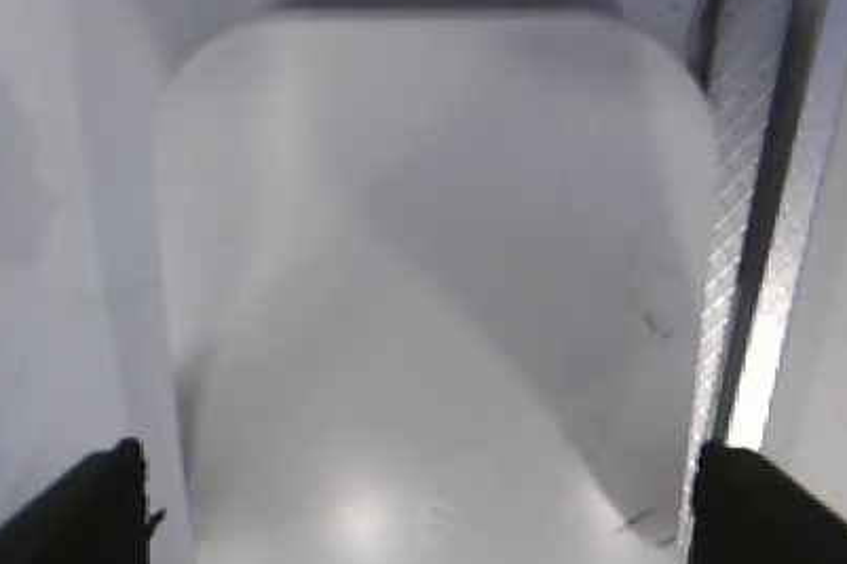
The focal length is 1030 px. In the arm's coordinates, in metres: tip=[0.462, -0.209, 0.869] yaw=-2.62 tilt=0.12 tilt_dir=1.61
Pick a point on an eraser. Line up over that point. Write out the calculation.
Eraser: at (431, 362)
Going straight down, the gripper lands at: (416, 480)
Gap right in the picture ≈ 0.001 m
Gap up in the picture ≈ 0.016 m
Picture right, in the arm's axes = (cos(yaw), sin(yaw)) = (cos(-2.62), sin(-2.62)) = (-0.867, -0.498)
Picture up, in the arm's axes = (-sin(yaw), cos(yaw)) = (0.498, -0.867)
Move = gap right * picture right + gap up * picture up = 0.001 * (-0.867, -0.498) + 0.016 * (0.498, -0.867) = (0.007, -0.014) m
New position = tip + move = (0.462, -0.209) + (0.007, -0.014) = (0.469, -0.223) m
Length of the move = sqrt(0.007^2 + (-0.014)^2) = 0.016 m
Lined up before moving (within 0.02 m)? 0.016 < 0.02, so yes
